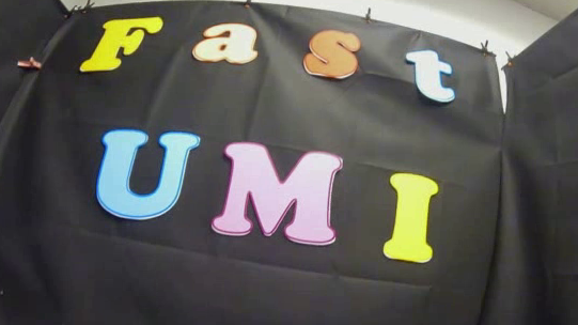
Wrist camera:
Along the viewing direction, how far away is point (x=443, y=86)? 122.3 centimetres
Tell me the distance from the camera to point (x=116, y=72). 120.7 centimetres
In this image, which is closer: point (x=160, y=148) or point (x=416, y=322)? point (x=416, y=322)
Point (x=529, y=146) or point (x=194, y=78): which one is farther away from the camera? point (x=194, y=78)
Can you tell how far point (x=488, y=136) is from the camera? 114.9 centimetres
